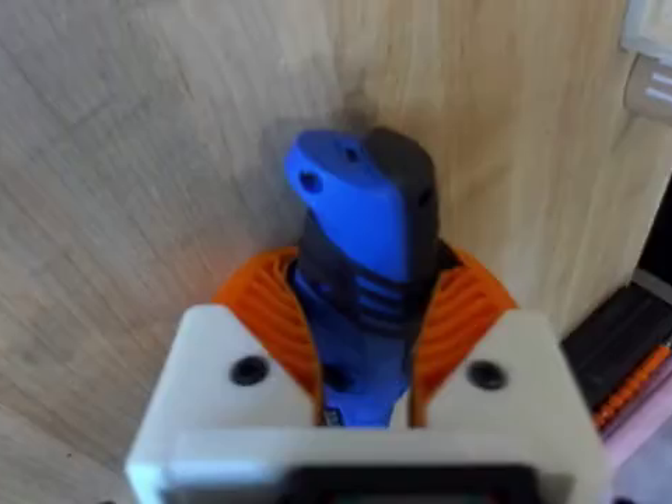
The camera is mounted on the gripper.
The surface at (x=619, y=28) is how far from the camera, in inches? Reply in plain English.
10.9 inches from the camera.
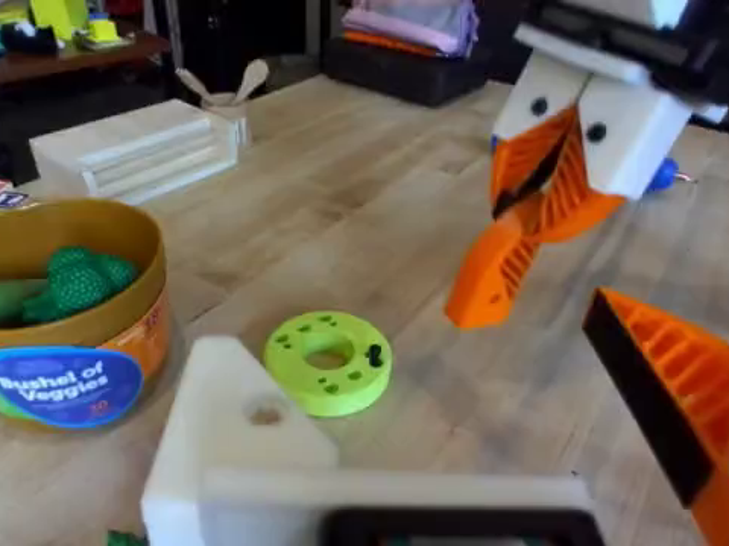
The bucket located at (x=44, y=328) is how far from the camera, in inches? Reply in plain English.
10.6 inches from the camera.
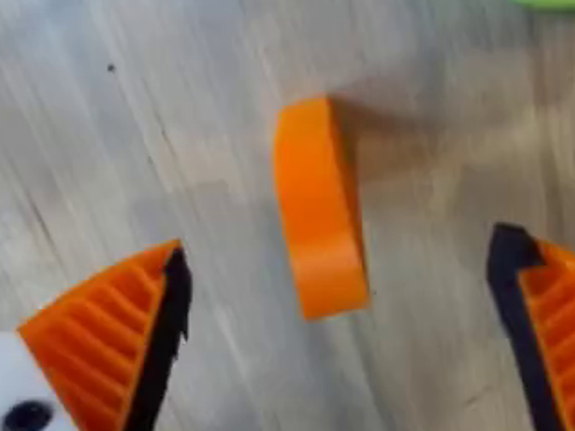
The tabletop located at (x=10, y=95) is how far from the camera, in inches? Reply in plain English.
10.1 inches from the camera.
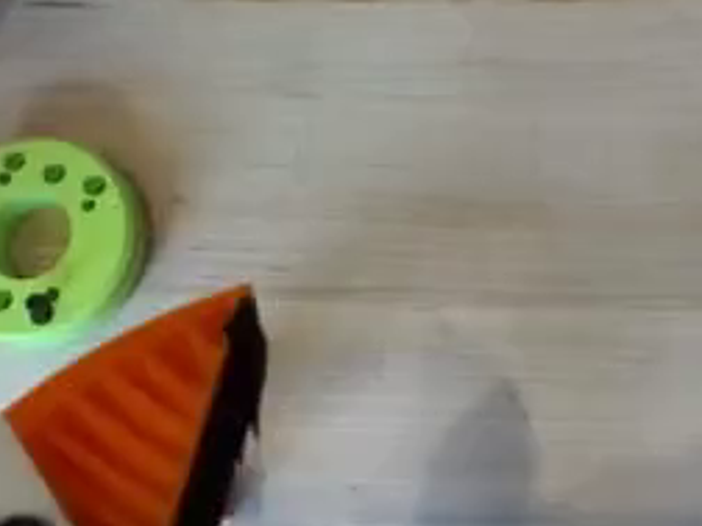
The surface at (x=324, y=496) is how far from the camera, in inches? Reply in plain English.
16.5 inches from the camera.
